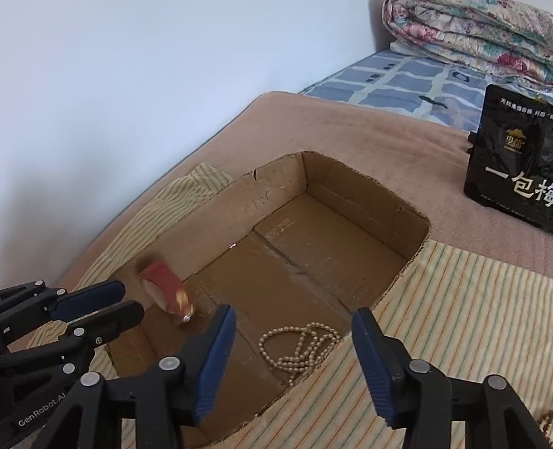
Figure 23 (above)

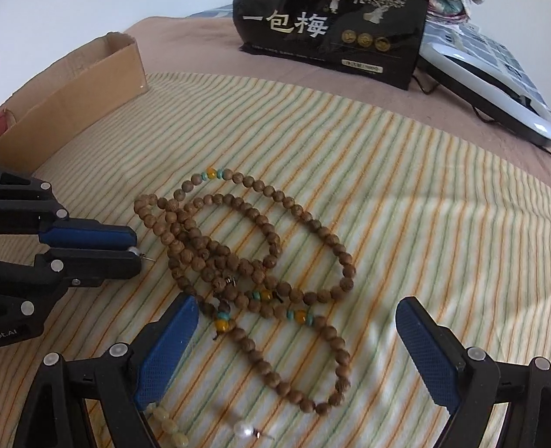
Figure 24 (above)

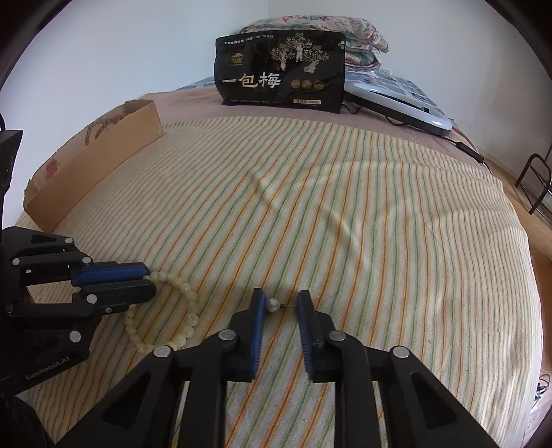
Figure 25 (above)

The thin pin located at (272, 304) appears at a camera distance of 11.7 cm.
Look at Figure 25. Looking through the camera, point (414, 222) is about 15.0 cm away.
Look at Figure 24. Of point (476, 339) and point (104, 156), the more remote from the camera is point (104, 156).
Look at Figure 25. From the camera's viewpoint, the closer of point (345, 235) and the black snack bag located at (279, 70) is point (345, 235).
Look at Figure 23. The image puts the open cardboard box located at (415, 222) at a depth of 21.1 cm.
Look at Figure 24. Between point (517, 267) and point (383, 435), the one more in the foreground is point (383, 435).
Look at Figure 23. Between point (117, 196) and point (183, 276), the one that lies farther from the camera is point (117, 196).
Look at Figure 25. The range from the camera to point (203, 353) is 6.5 cm.
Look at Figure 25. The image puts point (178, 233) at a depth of 15.3 cm.
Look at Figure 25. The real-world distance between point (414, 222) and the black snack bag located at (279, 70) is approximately 31.6 cm.
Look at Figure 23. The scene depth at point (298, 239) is 28.1 cm.
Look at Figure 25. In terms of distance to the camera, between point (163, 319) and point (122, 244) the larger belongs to point (122, 244).
